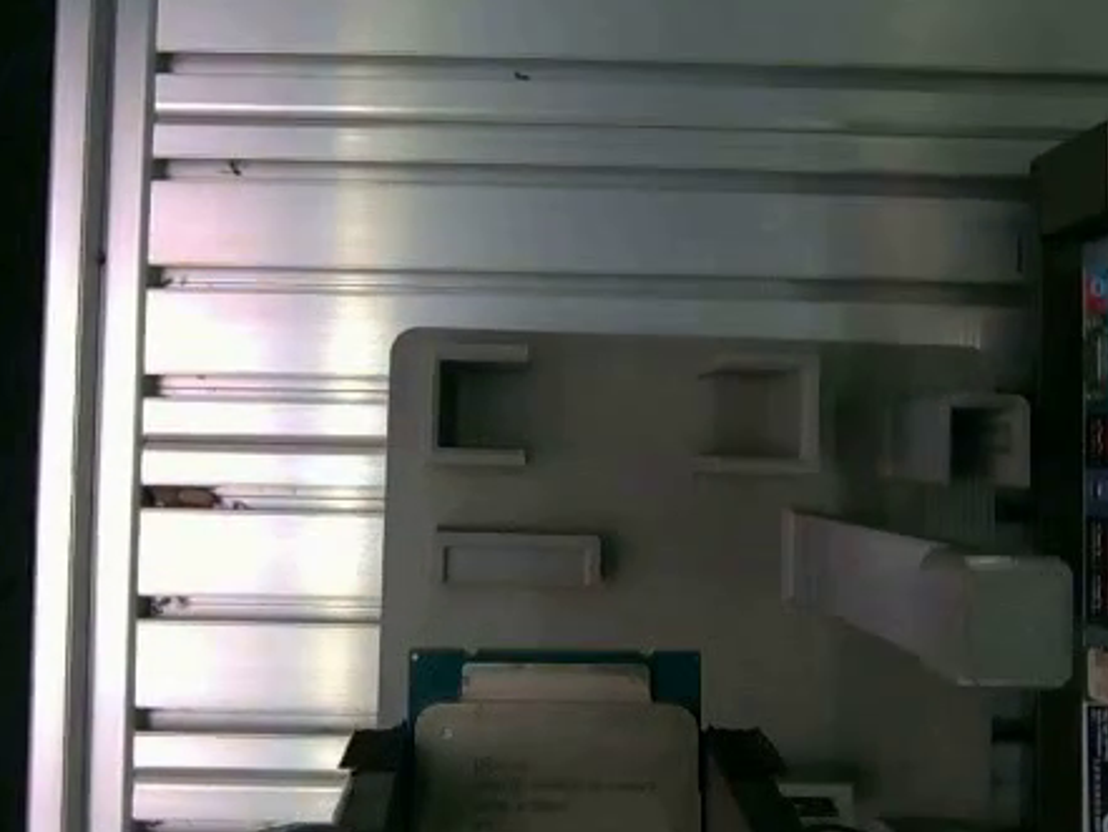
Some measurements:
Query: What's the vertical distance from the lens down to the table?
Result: 35.8 cm
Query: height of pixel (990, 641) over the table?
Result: 14.2 cm
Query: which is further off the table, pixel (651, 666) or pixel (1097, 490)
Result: pixel (651, 666)
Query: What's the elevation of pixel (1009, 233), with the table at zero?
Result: 0.0 cm
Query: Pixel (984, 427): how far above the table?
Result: 2.8 cm
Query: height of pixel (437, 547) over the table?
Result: 1.6 cm
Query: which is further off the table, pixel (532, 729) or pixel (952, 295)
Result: pixel (532, 729)
